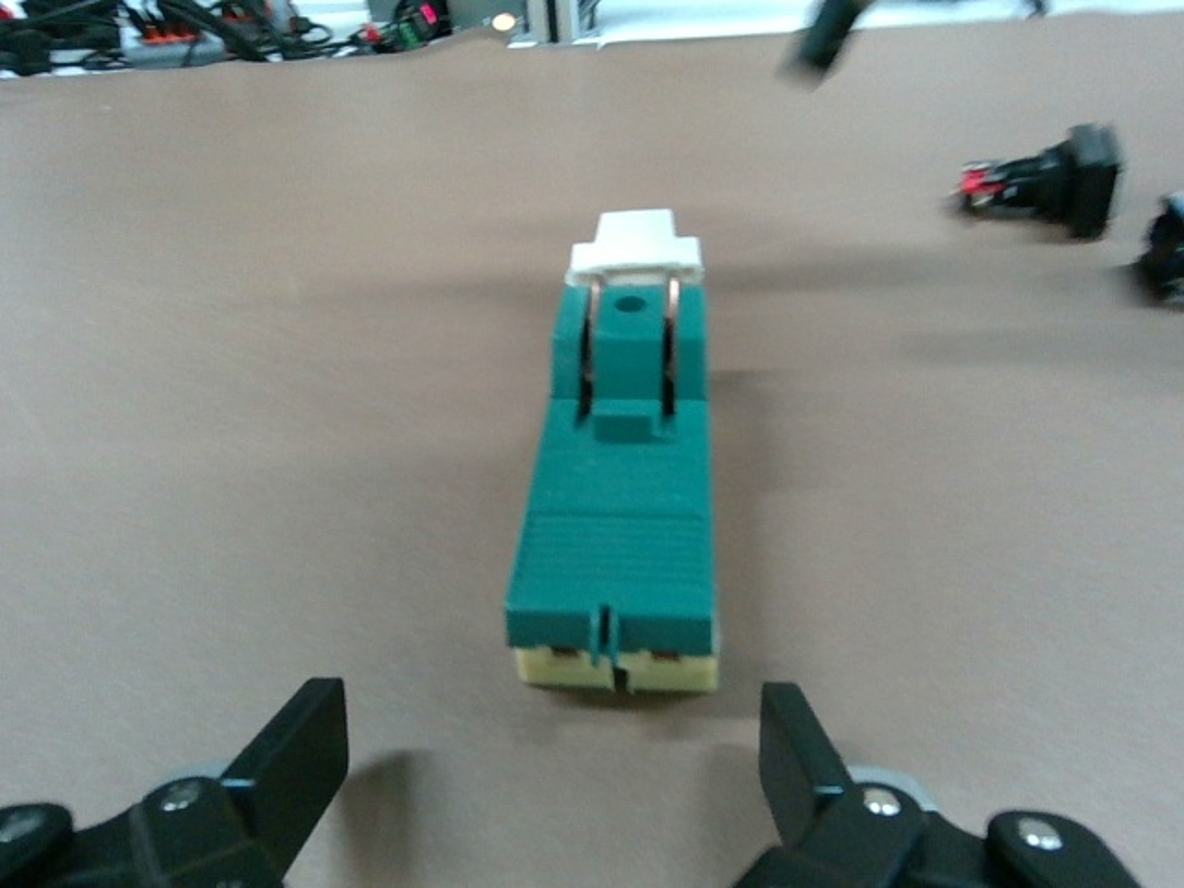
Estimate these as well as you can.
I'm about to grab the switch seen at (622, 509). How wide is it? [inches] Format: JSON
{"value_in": 1.6}
